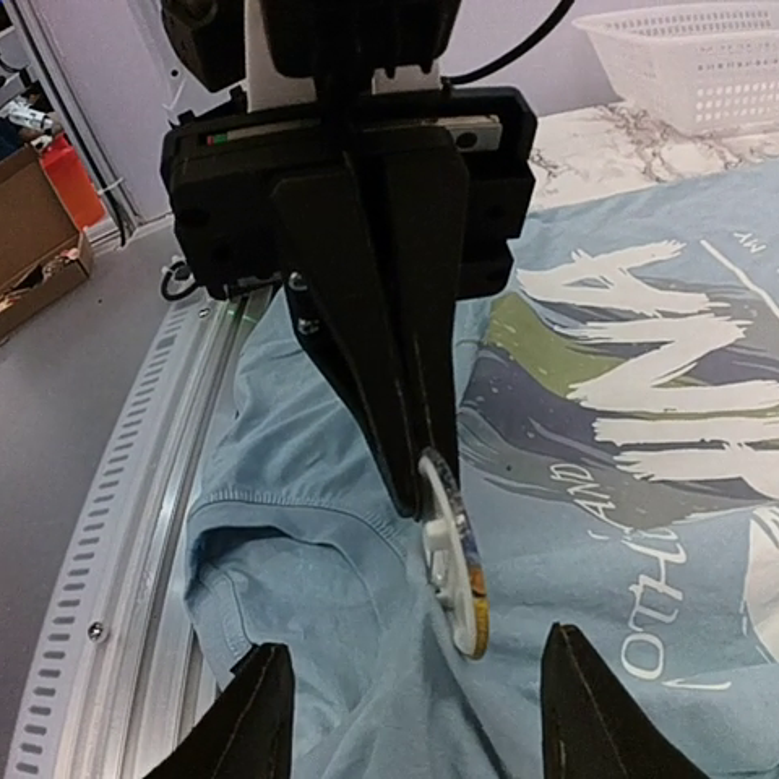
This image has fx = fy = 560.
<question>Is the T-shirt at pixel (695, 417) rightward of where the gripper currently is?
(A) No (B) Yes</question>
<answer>B</answer>
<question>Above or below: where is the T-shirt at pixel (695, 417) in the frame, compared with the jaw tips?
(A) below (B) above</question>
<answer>B</answer>
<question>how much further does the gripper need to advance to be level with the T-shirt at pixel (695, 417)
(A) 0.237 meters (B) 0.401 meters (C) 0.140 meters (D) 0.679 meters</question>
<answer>C</answer>
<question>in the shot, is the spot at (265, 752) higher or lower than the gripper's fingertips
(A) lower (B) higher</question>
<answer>A</answer>
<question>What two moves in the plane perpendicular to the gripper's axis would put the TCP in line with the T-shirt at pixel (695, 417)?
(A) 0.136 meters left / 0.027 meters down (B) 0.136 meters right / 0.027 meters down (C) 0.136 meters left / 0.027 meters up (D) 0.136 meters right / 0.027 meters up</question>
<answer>B</answer>
